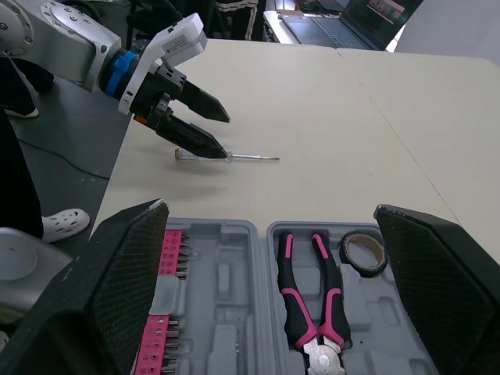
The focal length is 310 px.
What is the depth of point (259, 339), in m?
0.211
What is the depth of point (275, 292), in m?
0.243
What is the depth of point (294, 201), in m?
0.334
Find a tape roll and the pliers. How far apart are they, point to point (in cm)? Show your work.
Tape roll: pixel (358, 240), depth ≈ 29.0 cm
Pliers: pixel (333, 332), depth ≈ 22.2 cm
Difference across the image ≈ 7.0 cm
Depth difference = 29.0 - 22.2 = 6.8 cm
Distance = √(difference across the image² + depth difference²) = √(7.0² + 6.8²) = 9.8 cm
